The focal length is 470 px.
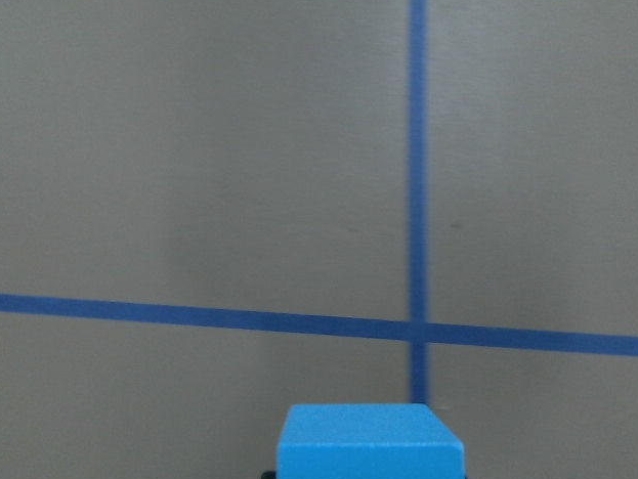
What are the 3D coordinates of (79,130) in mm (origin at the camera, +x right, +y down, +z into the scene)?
(-138, -63, 272)

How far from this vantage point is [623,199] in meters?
0.24

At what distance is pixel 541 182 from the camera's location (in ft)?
0.81

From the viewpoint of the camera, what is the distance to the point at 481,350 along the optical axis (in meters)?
0.24

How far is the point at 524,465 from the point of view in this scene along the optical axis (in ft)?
0.76

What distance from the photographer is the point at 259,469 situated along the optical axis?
0.797 feet

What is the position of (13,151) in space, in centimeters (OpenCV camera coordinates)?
(-17.7, -5.1, 27.4)

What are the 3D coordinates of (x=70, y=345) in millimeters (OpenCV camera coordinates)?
(-136, 58, 259)

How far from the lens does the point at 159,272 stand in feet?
0.85

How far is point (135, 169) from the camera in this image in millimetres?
266

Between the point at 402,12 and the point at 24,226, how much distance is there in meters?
0.24

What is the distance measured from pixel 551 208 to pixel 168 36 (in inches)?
9.16

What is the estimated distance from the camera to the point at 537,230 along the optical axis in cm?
24.3

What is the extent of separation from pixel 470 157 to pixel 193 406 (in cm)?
19.7

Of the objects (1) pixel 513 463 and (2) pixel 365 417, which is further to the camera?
(1) pixel 513 463

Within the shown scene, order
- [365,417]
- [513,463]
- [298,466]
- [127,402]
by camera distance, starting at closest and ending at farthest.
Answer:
[298,466]
[365,417]
[513,463]
[127,402]

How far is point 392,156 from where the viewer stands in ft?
0.83

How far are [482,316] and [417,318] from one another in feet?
0.11

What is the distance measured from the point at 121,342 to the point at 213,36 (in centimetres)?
17.9

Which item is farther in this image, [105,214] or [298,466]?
[105,214]

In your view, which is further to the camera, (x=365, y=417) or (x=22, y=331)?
(x=22, y=331)

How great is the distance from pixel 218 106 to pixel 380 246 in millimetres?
120

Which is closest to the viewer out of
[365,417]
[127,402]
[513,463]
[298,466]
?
[298,466]
